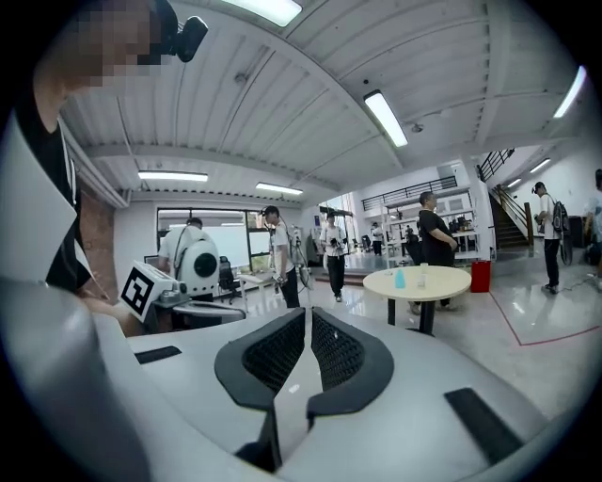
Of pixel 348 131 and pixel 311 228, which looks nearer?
pixel 348 131

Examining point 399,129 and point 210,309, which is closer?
point 210,309

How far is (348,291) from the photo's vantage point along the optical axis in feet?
10.547

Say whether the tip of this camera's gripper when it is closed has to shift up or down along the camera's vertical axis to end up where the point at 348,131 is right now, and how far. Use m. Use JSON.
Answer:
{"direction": "up", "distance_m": 1.787}

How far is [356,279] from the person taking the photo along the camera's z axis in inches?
143.07

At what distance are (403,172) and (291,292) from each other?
11.784 ft

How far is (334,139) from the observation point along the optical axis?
2.081 meters

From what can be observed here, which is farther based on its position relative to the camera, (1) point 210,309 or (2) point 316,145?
(2) point 316,145

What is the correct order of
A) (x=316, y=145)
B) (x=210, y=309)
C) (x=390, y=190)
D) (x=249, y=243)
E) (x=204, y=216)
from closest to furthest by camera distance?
(x=210, y=309) → (x=316, y=145) → (x=204, y=216) → (x=249, y=243) → (x=390, y=190)

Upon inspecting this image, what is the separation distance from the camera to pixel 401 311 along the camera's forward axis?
71.68 inches

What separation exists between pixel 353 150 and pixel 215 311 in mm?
3072

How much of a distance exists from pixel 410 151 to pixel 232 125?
3.328 m

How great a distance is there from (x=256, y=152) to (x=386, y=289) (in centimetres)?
271.3

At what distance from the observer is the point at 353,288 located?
334.5cm

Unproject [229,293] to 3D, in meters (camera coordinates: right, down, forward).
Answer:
(-2.086, 1.405, 3.381)

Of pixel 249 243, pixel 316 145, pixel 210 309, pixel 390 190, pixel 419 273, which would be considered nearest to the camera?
pixel 210 309

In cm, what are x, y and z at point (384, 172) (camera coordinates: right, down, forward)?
(197.0, -173.9, 317.9)

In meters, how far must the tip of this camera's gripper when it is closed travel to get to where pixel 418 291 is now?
1.114

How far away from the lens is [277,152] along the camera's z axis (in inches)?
90.63

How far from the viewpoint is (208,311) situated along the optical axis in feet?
0.547

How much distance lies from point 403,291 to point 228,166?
117.77 inches

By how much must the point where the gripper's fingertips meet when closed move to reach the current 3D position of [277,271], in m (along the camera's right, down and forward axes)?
(-0.354, 0.329, 1.598)

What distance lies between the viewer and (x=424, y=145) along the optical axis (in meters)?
2.059

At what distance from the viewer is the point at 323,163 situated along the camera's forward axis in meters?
2.814

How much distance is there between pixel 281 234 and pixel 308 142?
1.652 m

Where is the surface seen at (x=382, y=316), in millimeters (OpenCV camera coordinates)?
(1149, 1168, 1877)

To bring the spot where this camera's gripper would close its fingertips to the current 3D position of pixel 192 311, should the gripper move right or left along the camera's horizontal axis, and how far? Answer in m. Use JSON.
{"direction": "left", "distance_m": 0.152}
